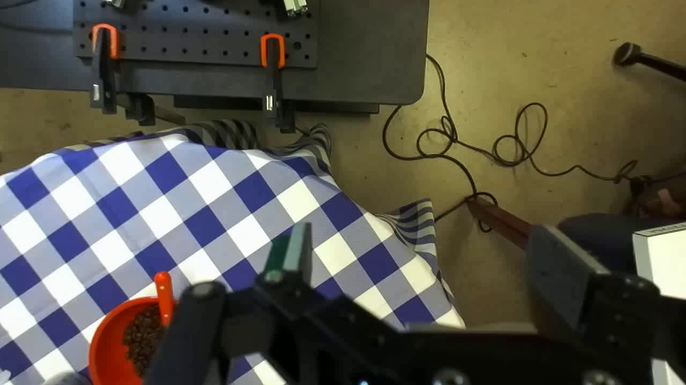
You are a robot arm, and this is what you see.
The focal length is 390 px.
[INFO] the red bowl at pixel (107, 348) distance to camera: 19 in
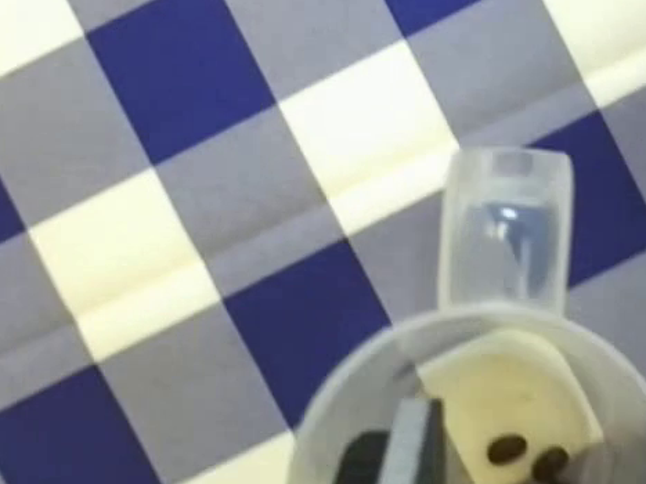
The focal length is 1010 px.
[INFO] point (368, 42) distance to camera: 12 in
